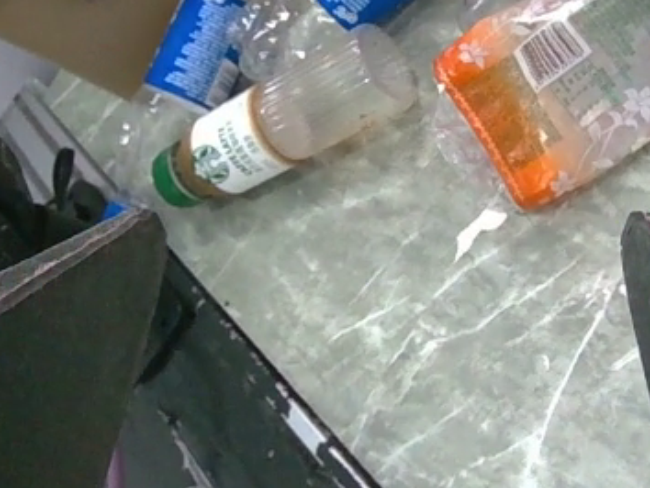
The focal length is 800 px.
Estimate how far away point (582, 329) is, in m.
0.334
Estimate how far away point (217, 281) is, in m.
0.480
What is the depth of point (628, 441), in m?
0.303
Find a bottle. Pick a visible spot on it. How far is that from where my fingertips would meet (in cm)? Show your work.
Where the fingertips would meet: pixel (393, 228), depth ≈ 14.9 cm
Bottle: pixel (342, 90), depth ≈ 42.3 cm
Forward = object depth - fingertip depth = 42.3 - 14.9 = 27.4 cm
Right of the fingertips ≈ -3.7 cm
Down from the fingertips ≈ -3.9 cm
Total distance = √(forward² + right² + down²) = √(27.4² + (-3.7)² + (-3.9)²) = 27.9 cm
